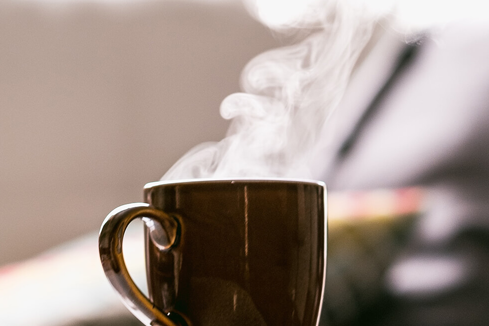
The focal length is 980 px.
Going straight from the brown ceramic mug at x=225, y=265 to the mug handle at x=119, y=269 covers 2.2 inches.
